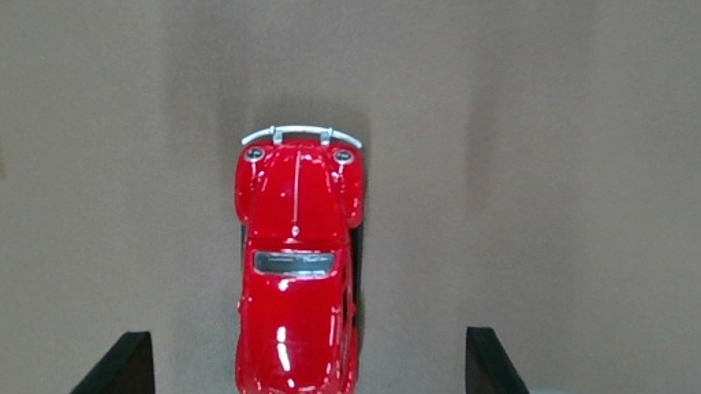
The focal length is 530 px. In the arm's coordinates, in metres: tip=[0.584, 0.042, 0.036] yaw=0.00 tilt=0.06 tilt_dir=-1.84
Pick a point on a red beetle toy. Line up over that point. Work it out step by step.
Red beetle toy: at (295, 277)
Where the gripper would land: (314, 326)
Gap right in the picture ~ -0.006 m
Gap up in the picture ~ 0.017 m
Picture right, in the arm's axes = (cos(yaw), sin(yaw)) = (cos(0.00), sin(0.00)) = (1.000, 0.000)
Picture up, in the arm's axes = (-sin(yaw), cos(yaw)) = (0.000, 1.000)
Move = gap right * picture right + gap up * picture up = -0.006 * (1.000, 0.000) + 0.017 * (0.000, 1.000) = (-0.006, 0.017) m
Target = tip + move = (0.584, 0.042) + (-0.006, 0.017) = (0.578, 0.059) m
Distance to move = sqrt((-0.006)**2 + 0.017**2) = 0.018 m
Lined up to begin with (within 0.02 m)? 0.018 < 0.02, so yes
